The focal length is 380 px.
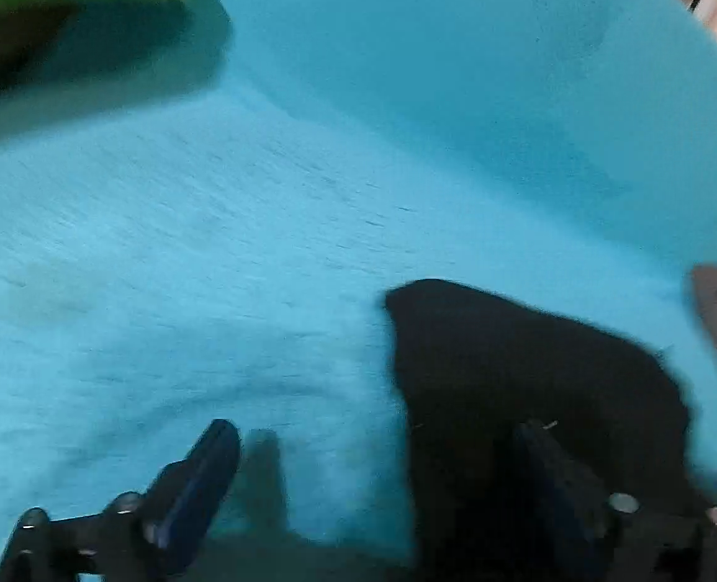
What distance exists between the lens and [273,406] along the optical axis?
14.7 centimetres

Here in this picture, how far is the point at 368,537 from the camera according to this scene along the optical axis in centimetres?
11.9

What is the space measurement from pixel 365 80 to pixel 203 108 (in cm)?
19.4

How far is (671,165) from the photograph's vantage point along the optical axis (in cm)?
42.5

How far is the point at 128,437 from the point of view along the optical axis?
0.378ft

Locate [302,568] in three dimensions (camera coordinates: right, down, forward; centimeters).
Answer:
(-2.0, 9.3, 10.4)

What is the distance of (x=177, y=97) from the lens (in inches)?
15.47

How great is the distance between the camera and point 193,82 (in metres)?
0.41

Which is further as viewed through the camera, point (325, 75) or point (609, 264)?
point (609, 264)

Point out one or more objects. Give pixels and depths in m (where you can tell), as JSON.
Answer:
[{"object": "black pants", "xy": [520, 402]}, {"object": "fluffy turquoise blanket", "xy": [159, 260], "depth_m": 0.186}]

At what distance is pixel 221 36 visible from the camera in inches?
15.40

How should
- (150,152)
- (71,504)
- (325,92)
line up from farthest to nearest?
(325,92), (150,152), (71,504)

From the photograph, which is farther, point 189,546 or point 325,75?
point 325,75

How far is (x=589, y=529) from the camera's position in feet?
0.19

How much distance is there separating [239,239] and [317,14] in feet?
1.14

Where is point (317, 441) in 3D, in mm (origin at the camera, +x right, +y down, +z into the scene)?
(-17, 59, 142)

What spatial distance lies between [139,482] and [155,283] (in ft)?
0.33

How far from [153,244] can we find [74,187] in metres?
0.10
